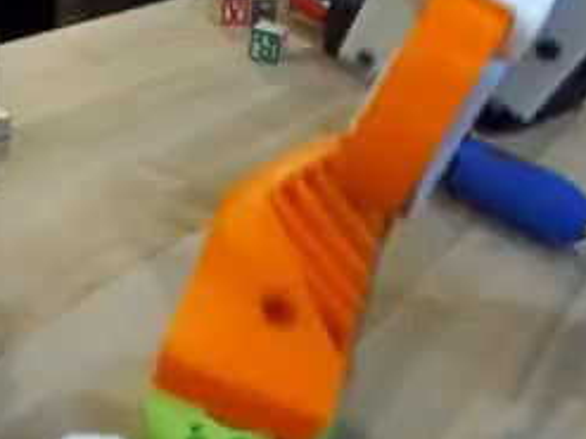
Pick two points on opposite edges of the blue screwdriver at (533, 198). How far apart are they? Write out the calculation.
Real size ≈ 4.6 cm
Edges: (518, 229), (548, 169)
Apparent size = sqrt((548 - 518)^2 + (229 - 169)^2) = 67 px
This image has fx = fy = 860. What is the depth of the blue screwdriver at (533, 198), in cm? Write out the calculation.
Depth = focal length * real size / apparent size = 860 * 4.6 / 67 = 59.0 cm
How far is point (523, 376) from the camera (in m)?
0.49
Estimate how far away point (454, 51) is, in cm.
19.9
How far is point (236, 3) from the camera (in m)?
0.90
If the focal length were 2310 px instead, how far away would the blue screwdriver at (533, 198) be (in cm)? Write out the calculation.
Depth = focal length * real size / apparent size = 2310 * 4.6 / 67 = 158.6 cm
